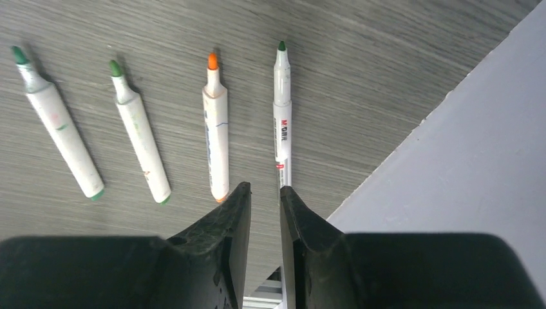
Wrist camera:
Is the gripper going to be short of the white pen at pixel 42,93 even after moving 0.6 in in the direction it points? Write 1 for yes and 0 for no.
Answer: 1
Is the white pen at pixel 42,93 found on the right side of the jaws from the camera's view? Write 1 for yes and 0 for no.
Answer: 0
